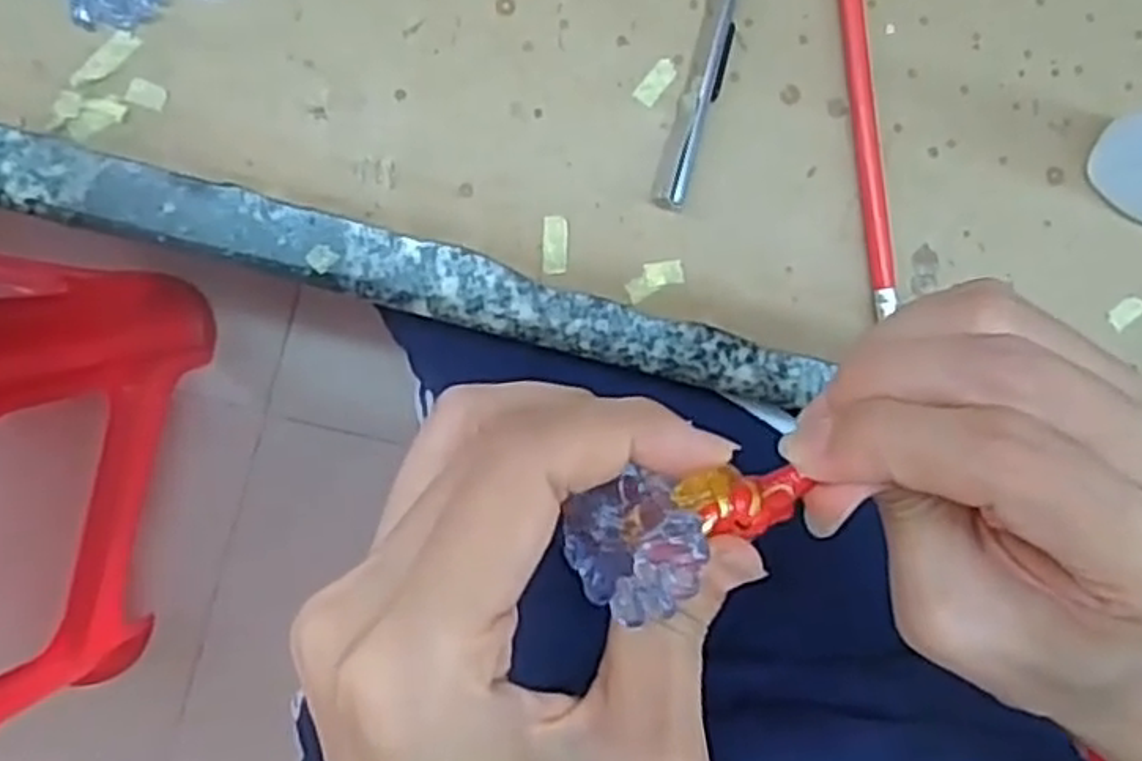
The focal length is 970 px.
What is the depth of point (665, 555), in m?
0.176
